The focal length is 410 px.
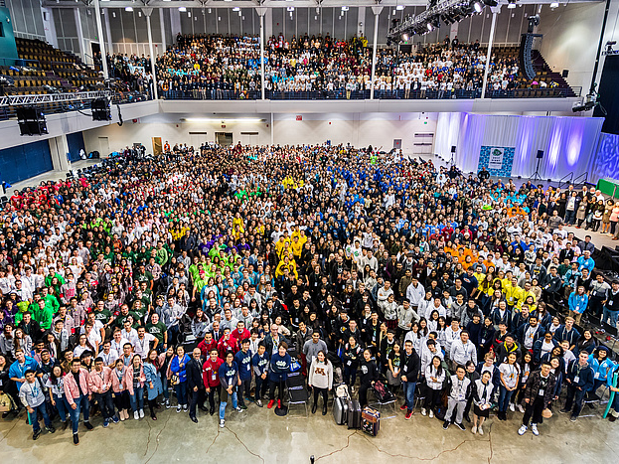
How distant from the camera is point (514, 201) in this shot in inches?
572

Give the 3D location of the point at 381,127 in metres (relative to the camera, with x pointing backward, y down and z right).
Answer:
(-30.14, -7.66, 5.23)

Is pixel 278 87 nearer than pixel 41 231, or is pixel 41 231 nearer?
pixel 41 231

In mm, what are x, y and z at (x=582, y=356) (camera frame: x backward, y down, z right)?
(-6137, 1823, 4006)

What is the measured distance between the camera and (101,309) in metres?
7.09

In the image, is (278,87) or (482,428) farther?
(278,87)

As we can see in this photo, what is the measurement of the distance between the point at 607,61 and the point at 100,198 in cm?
2624

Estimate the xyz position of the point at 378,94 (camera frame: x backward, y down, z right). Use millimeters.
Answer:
(-24820, -8294, 4125)

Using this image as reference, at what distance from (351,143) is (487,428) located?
25954 mm

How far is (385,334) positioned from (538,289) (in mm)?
3674

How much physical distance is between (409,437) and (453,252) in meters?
4.91

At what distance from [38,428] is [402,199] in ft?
38.8

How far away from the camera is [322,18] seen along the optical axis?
101 ft

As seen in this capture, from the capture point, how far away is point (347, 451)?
5.75 meters

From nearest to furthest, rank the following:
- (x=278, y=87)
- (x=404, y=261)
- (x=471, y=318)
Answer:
(x=471, y=318), (x=404, y=261), (x=278, y=87)

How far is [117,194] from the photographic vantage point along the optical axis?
1412 cm

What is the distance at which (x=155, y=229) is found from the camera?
1041cm

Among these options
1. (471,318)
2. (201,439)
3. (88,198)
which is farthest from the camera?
(88,198)

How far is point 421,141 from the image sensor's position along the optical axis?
1214 inches

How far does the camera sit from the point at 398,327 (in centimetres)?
763

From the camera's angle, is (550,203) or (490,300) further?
(550,203)

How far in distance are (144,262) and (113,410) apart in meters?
3.47

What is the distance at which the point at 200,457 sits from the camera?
5.59 metres
